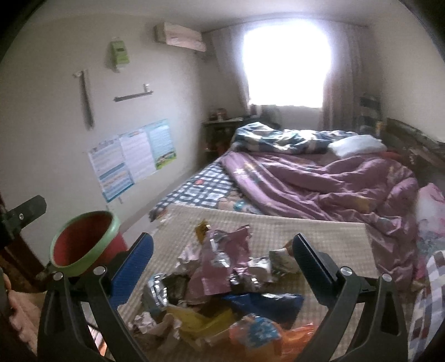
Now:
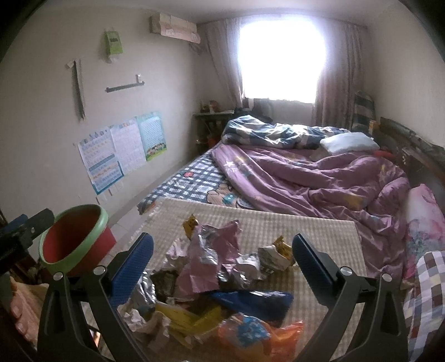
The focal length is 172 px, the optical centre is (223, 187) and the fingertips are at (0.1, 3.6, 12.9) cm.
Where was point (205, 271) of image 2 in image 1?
[217, 274]
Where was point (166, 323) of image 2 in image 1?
[177, 325]
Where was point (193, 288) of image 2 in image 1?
[205, 291]
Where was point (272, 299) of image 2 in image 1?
[283, 301]
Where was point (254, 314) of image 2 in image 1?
[265, 315]
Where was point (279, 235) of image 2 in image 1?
[290, 239]
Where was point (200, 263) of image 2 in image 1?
[212, 267]
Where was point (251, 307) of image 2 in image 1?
[262, 309]
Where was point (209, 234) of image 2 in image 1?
[221, 238]
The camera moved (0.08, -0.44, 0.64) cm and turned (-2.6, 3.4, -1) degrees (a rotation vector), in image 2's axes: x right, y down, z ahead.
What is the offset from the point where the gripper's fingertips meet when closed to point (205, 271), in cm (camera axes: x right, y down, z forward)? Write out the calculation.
Same point in image 1: (217, 274)
Lens distortion: small
With the camera's turn undone = (217, 274) rotated by (2.6, -3.4, 1) degrees = (206, 265)
Shift in y = 265 - 271 = -6 px, too small to triangulate
Estimated depth ~ 19.9 cm
Right of the camera ~ -2.2 cm
Down from the camera ~ 10.5 cm
From the fingertips = (right, down, depth) - fingertips = (-2.2, 10.5, 19.9) - (0.1, 3.6, 12.9) = (-2.3, 6.9, 7.0) cm
Between the fingers? no
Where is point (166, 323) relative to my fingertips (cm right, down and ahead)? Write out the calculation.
Same point in image 1: (177, 325)
Lens distortion: too large to triangulate
Estimated depth ~ 14.6 cm
Right of the camera ~ -6.7 cm
Down from the camera ~ 15.9 cm
From the fingertips = (right, down, depth) - fingertips = (-6.7, 15.9, 14.6) - (0.1, 3.6, 12.9) = (-6.8, 12.3, 1.7) cm
Between the fingers? no
